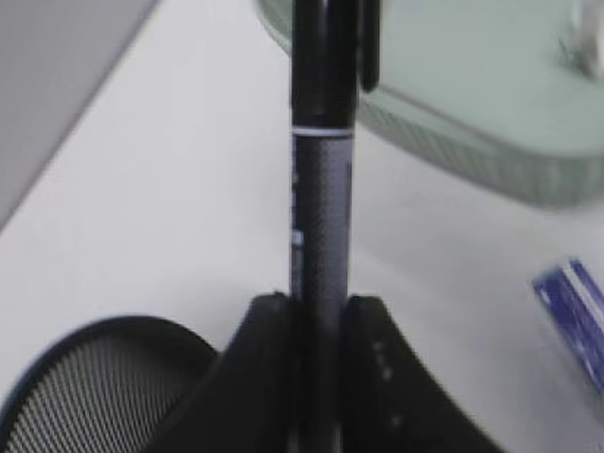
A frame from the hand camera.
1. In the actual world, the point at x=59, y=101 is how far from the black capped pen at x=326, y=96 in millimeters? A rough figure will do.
Approximately 302 millimeters.
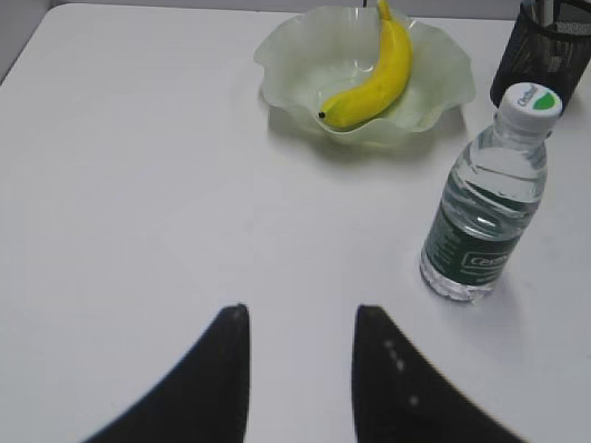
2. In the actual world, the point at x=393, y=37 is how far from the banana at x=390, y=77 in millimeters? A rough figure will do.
Approximately 56 millimeters.
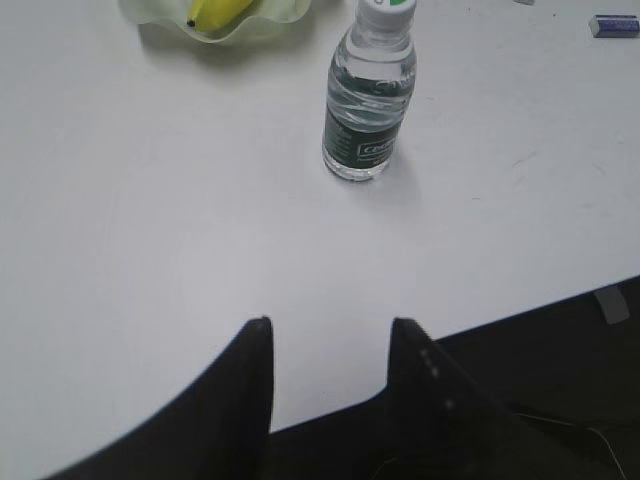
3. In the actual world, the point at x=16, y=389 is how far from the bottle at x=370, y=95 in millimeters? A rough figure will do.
Approximately 310 millimeters.
